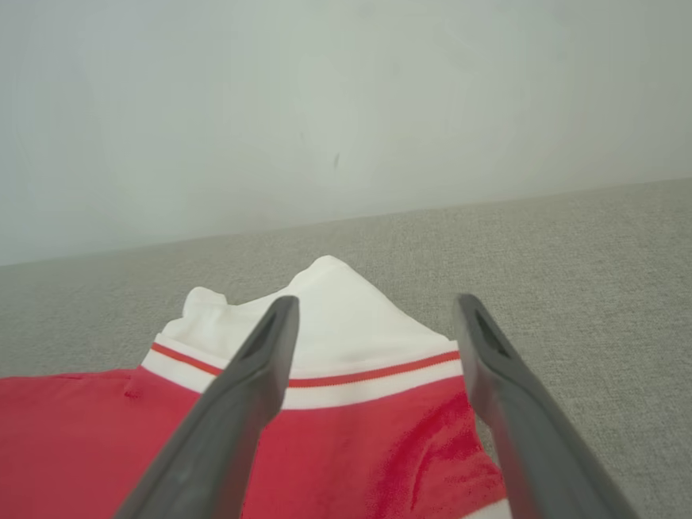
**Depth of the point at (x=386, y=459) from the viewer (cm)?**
13.4 cm.

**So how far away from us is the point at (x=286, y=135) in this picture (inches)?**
17.7 in.

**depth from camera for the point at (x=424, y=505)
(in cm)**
12.1 cm.

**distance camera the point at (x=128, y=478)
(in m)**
0.158 m.

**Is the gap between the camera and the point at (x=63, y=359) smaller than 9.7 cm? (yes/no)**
No.

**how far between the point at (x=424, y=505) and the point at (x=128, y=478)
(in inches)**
4.6 in.

